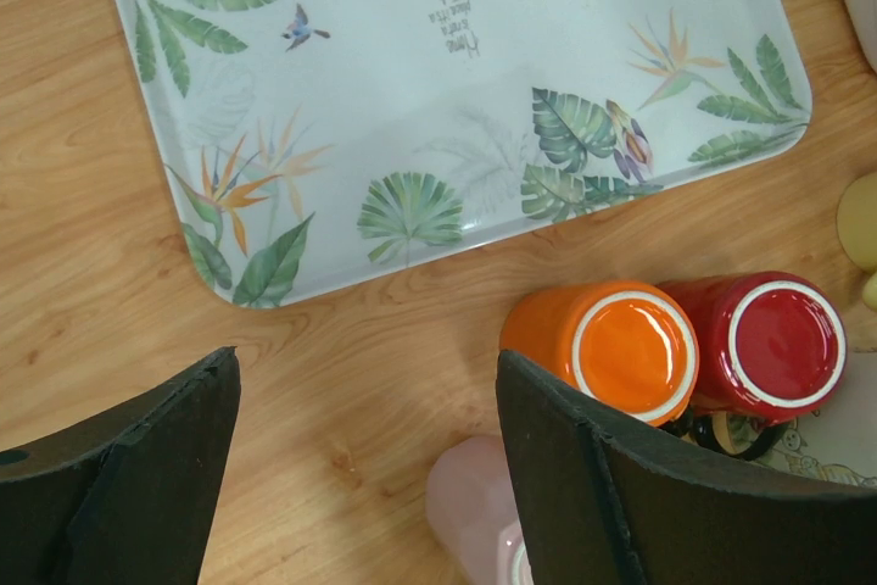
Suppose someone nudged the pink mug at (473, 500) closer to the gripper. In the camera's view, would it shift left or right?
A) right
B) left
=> B
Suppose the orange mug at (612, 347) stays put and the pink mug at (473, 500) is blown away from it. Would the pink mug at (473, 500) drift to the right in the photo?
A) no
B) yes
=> A
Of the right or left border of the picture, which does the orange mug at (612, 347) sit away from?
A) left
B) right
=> A
